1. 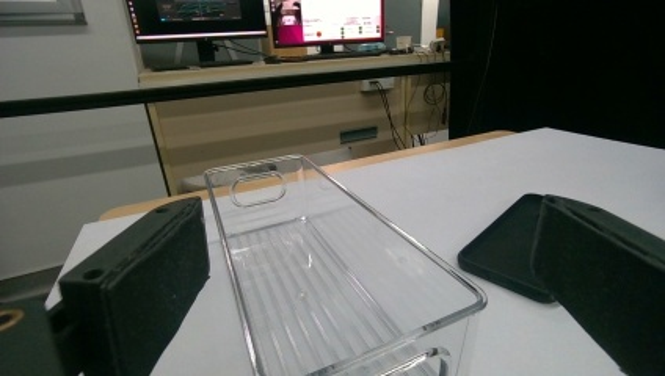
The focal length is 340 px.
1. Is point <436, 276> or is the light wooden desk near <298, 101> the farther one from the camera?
The light wooden desk near <298, 101>
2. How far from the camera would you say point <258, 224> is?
About 14.7 inches
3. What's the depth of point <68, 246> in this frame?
About 51.1 inches
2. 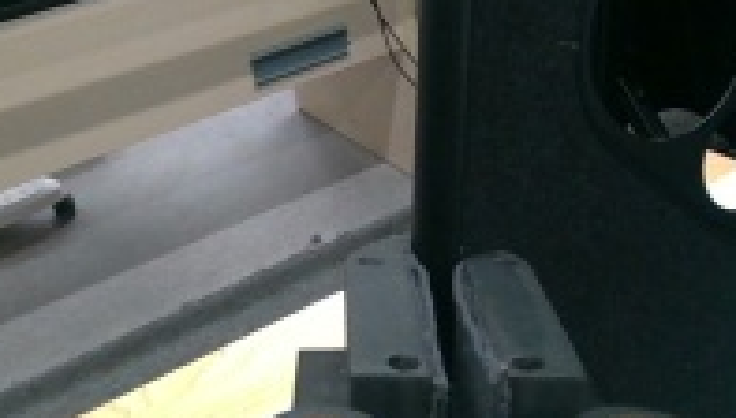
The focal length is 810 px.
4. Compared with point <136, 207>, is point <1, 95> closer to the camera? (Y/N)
Y
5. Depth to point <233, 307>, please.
About 61.3 inches
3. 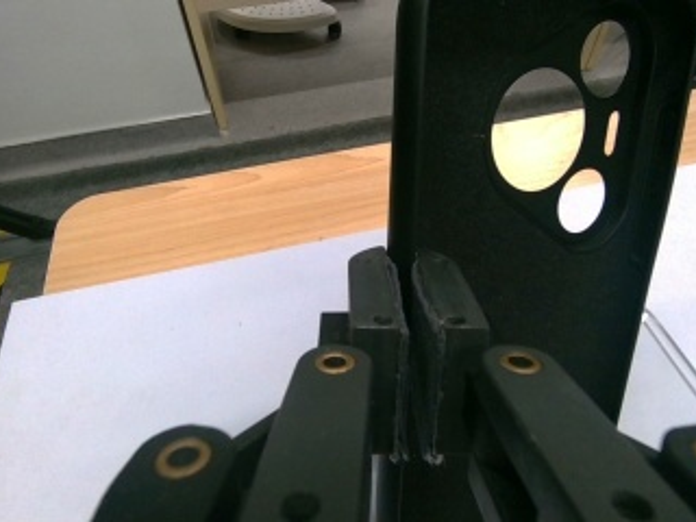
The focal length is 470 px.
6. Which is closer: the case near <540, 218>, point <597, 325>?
The case near <540, 218>
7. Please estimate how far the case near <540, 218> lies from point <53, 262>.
About 10.8 inches
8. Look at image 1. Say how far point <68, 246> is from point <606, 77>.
About 82.5 inches
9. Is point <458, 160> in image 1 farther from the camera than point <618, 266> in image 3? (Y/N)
Y
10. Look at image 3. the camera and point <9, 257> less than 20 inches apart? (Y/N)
N
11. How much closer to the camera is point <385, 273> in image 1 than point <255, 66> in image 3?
53.3 inches
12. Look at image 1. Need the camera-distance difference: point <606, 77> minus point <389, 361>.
About 42.6 inches
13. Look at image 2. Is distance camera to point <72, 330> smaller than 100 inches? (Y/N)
Y
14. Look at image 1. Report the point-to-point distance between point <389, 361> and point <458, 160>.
About 17.9 inches
